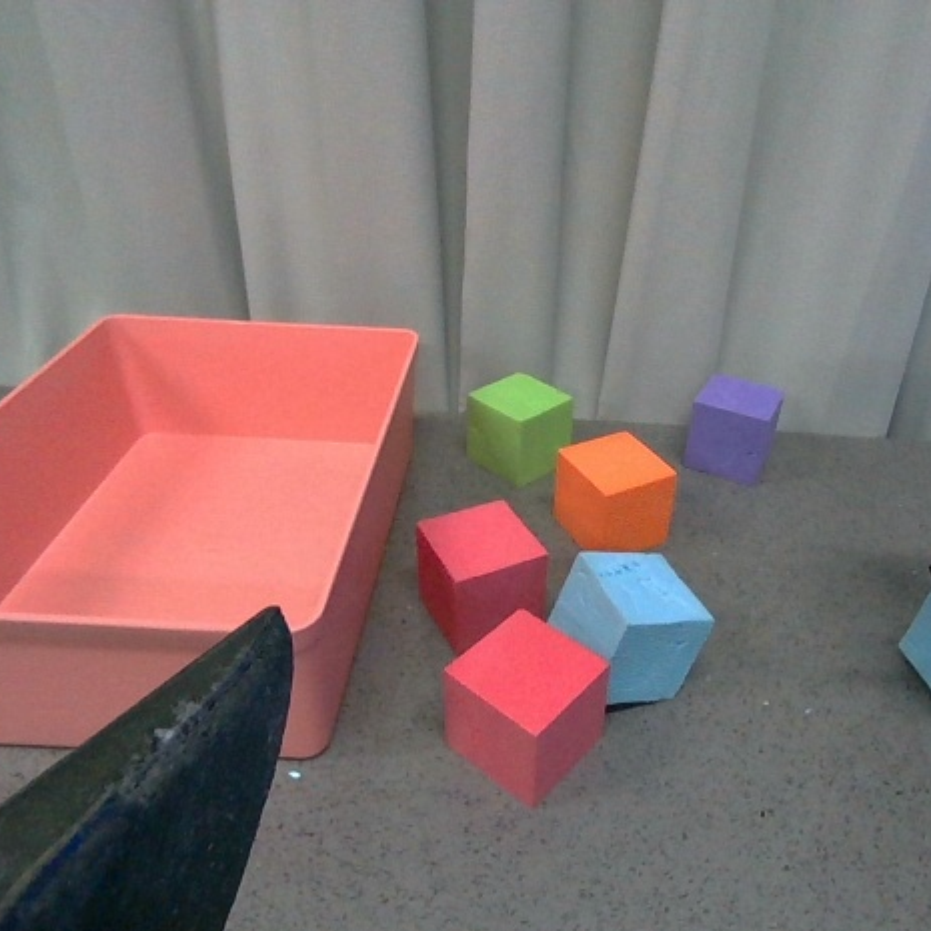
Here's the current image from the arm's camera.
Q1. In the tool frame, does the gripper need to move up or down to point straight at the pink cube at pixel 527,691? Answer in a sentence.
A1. In gripper coordinates, pointing straight at the pink cube at pixel 527,691 requires the gripper to move down.

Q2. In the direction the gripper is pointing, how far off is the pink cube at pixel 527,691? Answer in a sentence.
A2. In the pointing direction, the distance still to close between the jaws and the pink cube at pixel 527,691 is 0.203 m.

